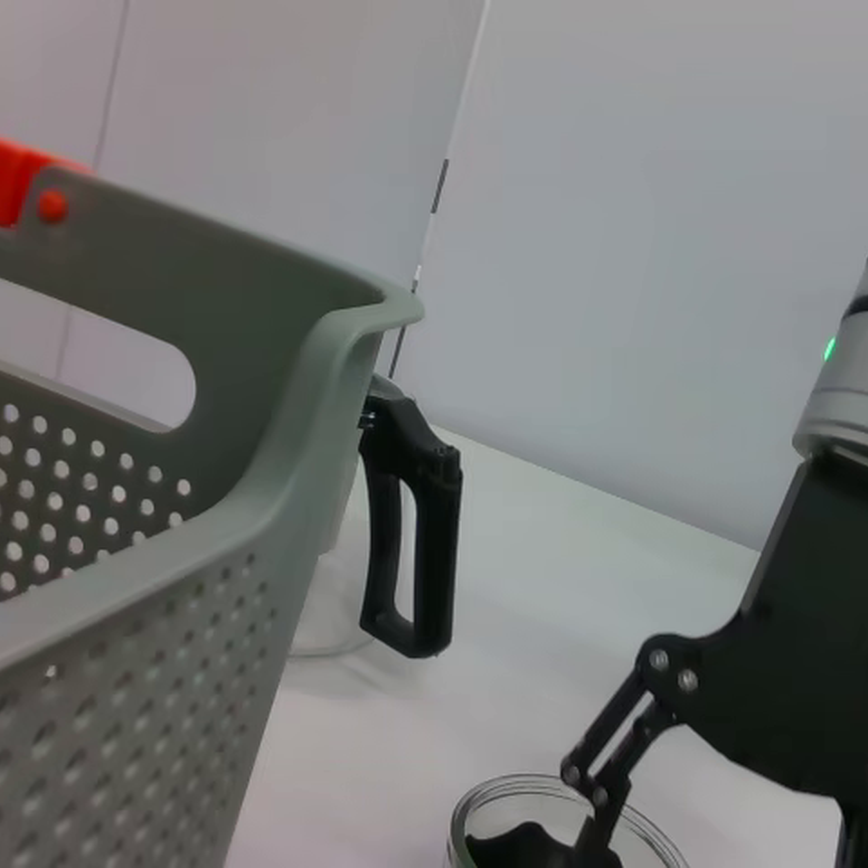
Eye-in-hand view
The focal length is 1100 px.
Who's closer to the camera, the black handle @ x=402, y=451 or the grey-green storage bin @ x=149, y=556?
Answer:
grey-green storage bin
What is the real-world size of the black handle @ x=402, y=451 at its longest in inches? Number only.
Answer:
4.4
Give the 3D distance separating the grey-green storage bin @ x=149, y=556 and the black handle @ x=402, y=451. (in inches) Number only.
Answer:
10.9
